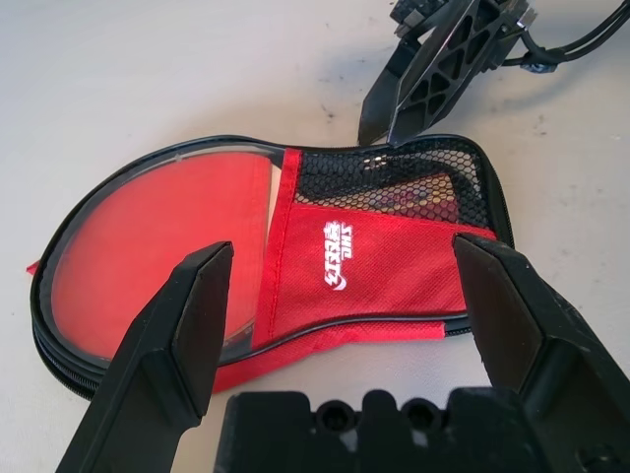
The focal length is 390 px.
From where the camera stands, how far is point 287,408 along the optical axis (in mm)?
62

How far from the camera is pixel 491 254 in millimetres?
95

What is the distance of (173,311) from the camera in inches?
3.27

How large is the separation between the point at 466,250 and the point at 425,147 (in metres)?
0.15

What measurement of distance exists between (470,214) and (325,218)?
3.12 inches

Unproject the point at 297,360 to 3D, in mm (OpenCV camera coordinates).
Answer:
(-9, 61, 194)

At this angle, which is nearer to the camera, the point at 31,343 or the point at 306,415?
the point at 306,415

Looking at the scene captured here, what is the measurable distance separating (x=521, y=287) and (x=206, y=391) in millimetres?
76

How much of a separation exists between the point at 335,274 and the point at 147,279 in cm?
11.3

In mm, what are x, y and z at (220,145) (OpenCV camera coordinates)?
(-69, -69, 285)

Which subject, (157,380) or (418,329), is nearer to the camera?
(157,380)

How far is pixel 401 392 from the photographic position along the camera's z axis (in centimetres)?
17.9

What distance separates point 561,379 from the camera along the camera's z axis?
0.238 feet

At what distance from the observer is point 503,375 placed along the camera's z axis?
0.286 ft

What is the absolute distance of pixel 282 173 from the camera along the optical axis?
0.25 m

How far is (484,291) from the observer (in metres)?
0.10

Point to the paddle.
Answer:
(157,256)

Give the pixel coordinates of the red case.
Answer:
(393, 261)

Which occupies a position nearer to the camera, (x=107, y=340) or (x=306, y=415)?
(x=306, y=415)
